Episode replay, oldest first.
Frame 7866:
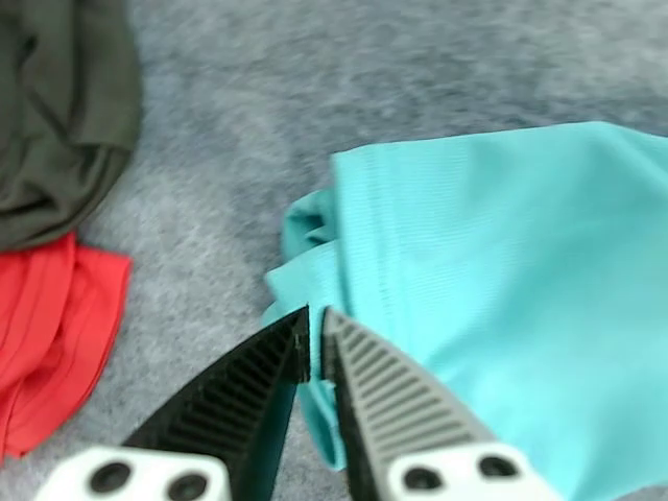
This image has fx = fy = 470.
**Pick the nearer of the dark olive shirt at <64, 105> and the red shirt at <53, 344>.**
the dark olive shirt

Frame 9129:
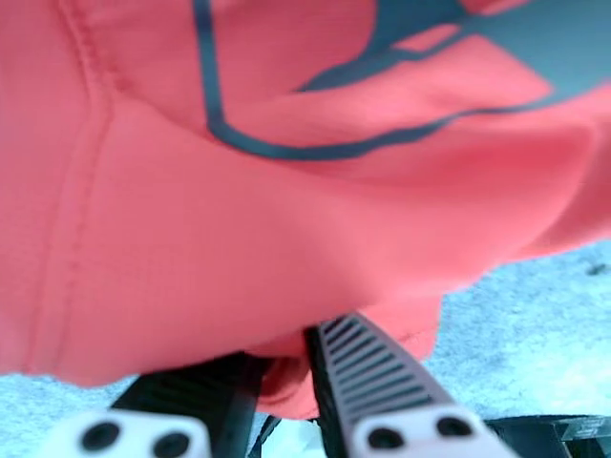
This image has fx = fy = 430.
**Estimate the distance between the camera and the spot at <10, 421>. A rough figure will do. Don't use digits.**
ten inches

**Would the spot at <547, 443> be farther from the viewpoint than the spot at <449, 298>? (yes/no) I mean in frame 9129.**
yes

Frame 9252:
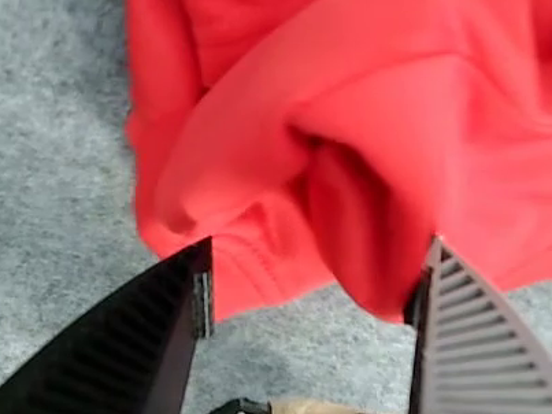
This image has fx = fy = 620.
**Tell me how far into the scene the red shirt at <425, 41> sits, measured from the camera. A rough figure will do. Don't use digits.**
five inches

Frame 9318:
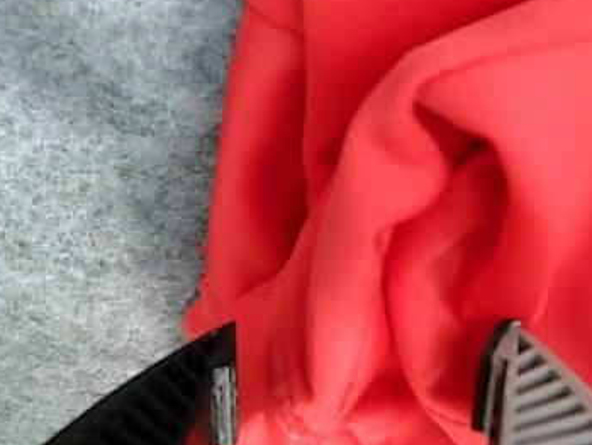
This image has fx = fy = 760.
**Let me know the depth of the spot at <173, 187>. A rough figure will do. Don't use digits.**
six inches

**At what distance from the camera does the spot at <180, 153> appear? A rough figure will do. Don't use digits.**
five inches

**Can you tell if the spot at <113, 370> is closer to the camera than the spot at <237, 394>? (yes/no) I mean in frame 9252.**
yes

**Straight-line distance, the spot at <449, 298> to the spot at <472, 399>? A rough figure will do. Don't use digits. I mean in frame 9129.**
four inches

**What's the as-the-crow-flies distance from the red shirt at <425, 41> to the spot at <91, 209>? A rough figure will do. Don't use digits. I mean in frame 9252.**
five inches

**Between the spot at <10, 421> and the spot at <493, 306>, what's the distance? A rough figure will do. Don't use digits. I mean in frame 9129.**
eleven inches

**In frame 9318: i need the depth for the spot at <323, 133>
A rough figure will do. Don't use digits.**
five inches

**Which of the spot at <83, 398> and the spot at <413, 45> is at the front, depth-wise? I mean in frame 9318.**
the spot at <413, 45>

